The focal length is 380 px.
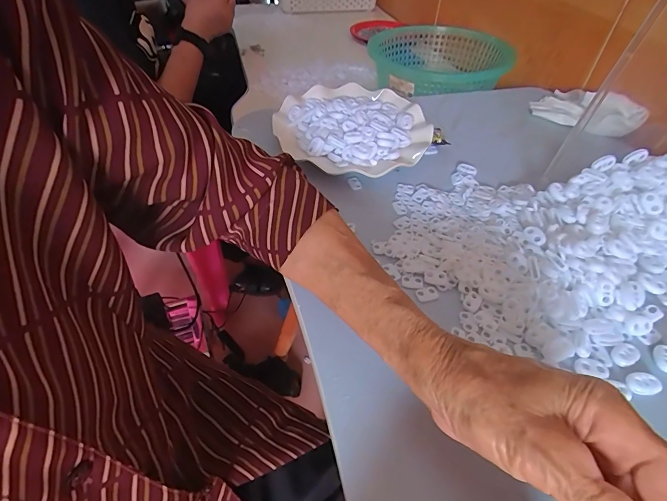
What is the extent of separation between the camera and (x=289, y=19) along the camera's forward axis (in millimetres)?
1094

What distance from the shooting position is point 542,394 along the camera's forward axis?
16.6cm

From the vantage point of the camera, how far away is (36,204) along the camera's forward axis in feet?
0.613

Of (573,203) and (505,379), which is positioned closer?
(505,379)

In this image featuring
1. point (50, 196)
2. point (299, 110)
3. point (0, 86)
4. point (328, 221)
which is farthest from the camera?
point (299, 110)

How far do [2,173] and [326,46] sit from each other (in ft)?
3.060

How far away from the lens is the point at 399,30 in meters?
0.734

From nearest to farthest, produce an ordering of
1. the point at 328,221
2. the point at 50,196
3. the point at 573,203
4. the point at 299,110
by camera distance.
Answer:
the point at 50,196 < the point at 328,221 < the point at 573,203 < the point at 299,110

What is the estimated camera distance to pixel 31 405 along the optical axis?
0.180 metres

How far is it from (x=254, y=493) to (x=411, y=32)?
0.817 m

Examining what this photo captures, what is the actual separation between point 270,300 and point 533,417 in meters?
1.191

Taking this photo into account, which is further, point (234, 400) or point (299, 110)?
point (299, 110)

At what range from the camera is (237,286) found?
120.3cm

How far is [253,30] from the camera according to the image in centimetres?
98.1

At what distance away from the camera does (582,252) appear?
0.309 metres

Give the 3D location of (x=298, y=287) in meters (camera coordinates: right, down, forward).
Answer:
(-0.027, 0.030, 0.303)

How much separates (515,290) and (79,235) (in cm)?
30.9

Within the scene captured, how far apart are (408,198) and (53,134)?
0.999 ft

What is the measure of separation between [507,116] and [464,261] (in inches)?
12.48

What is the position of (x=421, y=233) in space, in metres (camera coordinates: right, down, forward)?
(0.084, -0.016, 0.365)

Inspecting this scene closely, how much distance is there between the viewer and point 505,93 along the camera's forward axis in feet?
1.878

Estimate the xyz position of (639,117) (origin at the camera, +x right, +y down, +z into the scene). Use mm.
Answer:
(368, -160, 458)

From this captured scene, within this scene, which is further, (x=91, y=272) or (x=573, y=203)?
(x=573, y=203)
